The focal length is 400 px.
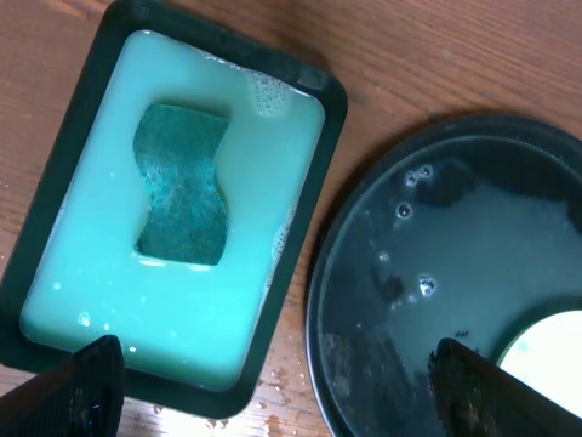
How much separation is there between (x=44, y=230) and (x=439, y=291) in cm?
33.0

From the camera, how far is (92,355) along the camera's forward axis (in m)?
0.080

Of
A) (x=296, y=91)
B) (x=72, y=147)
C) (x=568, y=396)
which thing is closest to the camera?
(x=72, y=147)

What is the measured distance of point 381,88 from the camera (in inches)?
13.95

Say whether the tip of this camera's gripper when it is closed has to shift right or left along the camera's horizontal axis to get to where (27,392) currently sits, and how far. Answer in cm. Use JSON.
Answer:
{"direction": "left", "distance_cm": 4.0}

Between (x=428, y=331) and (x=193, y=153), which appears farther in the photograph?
(x=428, y=331)

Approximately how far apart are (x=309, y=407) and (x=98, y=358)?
29.4 centimetres

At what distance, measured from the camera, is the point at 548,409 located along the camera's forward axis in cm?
6.3

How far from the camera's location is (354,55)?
1.145 feet

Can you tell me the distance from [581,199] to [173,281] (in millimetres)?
391

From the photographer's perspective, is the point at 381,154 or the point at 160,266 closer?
the point at 160,266

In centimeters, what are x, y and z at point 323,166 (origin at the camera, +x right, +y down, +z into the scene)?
(2.6, -4.2, 32.0)

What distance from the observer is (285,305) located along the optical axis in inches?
13.14

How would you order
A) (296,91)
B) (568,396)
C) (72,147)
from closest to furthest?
(72,147)
(296,91)
(568,396)

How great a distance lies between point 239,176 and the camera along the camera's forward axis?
31.9cm

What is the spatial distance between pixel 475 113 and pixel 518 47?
0.268 ft

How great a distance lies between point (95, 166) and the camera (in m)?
0.296

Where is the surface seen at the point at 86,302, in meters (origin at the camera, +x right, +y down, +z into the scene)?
(-0.156, 0.064, 0.294)

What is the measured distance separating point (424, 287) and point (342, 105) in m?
0.177

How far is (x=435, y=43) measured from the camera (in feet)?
1.203

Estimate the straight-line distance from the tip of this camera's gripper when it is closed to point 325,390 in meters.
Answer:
0.262

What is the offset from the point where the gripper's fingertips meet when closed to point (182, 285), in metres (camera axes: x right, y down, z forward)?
(-0.082, 0.019, 0.214)

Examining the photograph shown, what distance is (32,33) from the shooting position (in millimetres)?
293

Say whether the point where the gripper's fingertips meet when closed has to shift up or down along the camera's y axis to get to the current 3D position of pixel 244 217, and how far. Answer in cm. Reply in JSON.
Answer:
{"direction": "up", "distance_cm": 3.4}

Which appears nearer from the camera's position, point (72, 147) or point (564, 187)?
point (72, 147)

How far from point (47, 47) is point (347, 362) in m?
0.350

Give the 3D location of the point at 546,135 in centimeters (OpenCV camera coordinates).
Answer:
(24.4, -7.9, 38.1)
